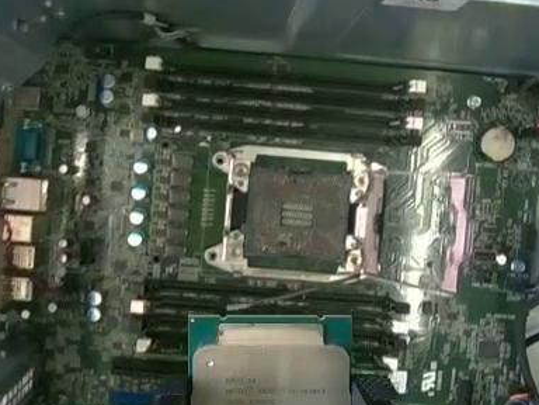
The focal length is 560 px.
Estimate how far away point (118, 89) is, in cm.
32.4
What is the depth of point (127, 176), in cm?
32.5
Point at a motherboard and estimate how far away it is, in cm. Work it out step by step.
Location: (184, 183)
Edges: (8, 247), (531, 250)
Apparent size = √((531 − 8)² + (250 − 247)²) = 523 px
True size ≈ 30.2 cm
Depth = focal length × true size / apparent size = 560 × 30.2 / 523 = 32.3 cm
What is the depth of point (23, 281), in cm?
30.9
